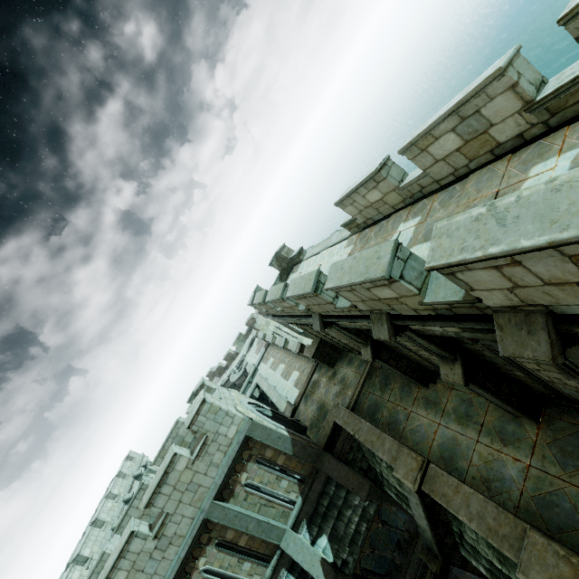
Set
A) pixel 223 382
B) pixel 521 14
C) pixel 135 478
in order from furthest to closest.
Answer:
pixel 521 14
pixel 223 382
pixel 135 478

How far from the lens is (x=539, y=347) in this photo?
325 cm

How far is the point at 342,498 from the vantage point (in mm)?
11953

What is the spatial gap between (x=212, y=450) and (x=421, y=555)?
7475mm

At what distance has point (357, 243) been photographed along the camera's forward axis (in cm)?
985

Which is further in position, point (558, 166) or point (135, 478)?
point (135, 478)

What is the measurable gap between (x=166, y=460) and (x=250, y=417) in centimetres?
343

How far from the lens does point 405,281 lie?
4426mm

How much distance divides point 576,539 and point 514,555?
116 cm

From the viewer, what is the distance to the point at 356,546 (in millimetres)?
11227

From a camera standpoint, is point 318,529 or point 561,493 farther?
point 318,529

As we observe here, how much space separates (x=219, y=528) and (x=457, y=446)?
367 inches

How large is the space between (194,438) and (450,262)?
14734mm

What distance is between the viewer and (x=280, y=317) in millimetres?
13781

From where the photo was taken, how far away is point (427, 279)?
4547 mm

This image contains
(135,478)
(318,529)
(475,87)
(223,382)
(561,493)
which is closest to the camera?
(475,87)

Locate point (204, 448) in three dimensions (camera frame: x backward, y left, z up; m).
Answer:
(-11.05, 3.23, -6.06)

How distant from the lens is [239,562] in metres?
11.3

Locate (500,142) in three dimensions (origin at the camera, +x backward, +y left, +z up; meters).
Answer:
(-5.27, -3.85, 2.68)

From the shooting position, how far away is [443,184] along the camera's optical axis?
671 centimetres

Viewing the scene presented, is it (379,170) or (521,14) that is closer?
(379,170)

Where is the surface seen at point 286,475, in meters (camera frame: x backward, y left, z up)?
(-12.09, 0.13, -7.77)

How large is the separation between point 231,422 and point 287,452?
107 inches
